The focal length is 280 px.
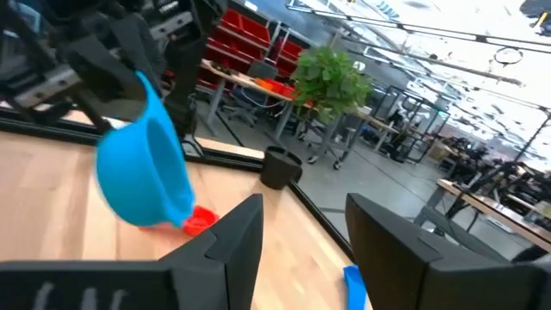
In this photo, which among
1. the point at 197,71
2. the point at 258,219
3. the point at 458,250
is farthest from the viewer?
the point at 197,71

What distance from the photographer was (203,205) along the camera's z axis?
600 millimetres

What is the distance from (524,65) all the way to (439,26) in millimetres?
1380

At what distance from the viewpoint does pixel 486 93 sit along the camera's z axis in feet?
15.46

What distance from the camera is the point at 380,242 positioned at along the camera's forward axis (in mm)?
77

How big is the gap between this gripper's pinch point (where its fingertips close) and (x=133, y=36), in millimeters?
214

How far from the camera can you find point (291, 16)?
204.08 inches

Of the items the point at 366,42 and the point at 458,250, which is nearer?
the point at 458,250

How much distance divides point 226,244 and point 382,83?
5915mm

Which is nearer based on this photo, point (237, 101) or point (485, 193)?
point (485, 193)

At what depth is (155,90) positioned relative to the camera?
226 millimetres

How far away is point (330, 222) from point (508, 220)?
2075 millimetres

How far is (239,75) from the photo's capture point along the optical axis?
361.6cm

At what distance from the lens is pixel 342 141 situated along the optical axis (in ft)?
14.26

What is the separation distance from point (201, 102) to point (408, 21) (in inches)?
143.85

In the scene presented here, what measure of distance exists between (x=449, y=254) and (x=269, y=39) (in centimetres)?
497.6

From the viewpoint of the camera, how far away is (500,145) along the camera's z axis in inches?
185.17

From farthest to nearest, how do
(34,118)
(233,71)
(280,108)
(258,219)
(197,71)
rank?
(280,108) > (233,71) > (197,71) > (34,118) > (258,219)

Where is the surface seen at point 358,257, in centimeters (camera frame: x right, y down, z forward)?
(2.7, 3.3, 9.3)

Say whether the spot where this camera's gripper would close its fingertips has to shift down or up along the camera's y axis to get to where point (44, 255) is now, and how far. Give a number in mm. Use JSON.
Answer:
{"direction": "down", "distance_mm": 108}

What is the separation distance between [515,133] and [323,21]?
12.627ft

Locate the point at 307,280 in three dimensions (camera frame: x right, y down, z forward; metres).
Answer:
(0.059, 0.232, 0.525)

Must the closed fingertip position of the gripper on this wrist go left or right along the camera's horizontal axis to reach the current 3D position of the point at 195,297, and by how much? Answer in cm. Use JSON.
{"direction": "left", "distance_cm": 2.3}

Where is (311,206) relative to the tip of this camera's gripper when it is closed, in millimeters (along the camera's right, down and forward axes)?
(87, 120, 680)

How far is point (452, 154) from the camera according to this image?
5.03 metres

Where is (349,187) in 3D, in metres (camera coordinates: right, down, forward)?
(0.965, 0.401, 3.718)
